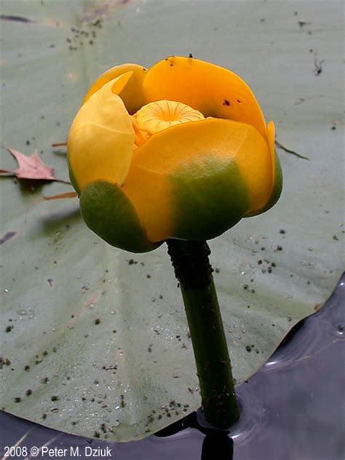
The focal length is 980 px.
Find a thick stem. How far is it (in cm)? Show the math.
Position in the image: (206, 331)
Endpoints: (187, 241), (226, 427)
Size in pixels = sqrt((226 - 187)**2 + (427 - 241)**2) = 190 px
Real size ~ 4.5 cm
Distance = focal length * real size / size in pixels = 980 * 4.5 / 190 = 23.2 cm
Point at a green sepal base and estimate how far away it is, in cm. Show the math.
Position in the image: (113, 217)
Endpoints: (86, 186), (145, 252)
Size in pixels = sqrt((145 - 86)**2 + (252 - 186)**2) = 89 px
Real size ~ 1.8 cm
Distance = focal length * real size / size in pixels = 980 * 1.8 / 89 = 19.8 cm
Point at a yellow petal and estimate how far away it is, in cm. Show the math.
Position in the image: (195, 165)
Endpoints: (127, 193), (266, 145)
Size in pixels = sqrt((266 - 127)**2 + (193 - 145)**2) = 147 px
Real size ~ 3.0 cm
Distance = focal length * real size / size in pixels = 980 * 3.0 / 147 = 20.0 cm
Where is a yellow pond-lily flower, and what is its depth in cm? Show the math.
Position in the image: (171, 153)
Endpoints: (69, 164), (273, 143)
Size in pixels = sqrt((273 - 69)**2 + (164 - 143)**2) = 205 px
Real size ~ 4.2 cm
Distance = focal length * real size / size in pixels = 980 * 4.2 / 205 = 20.1 cm
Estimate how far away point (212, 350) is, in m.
0.23
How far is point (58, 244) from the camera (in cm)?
31.4
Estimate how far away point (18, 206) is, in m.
0.33
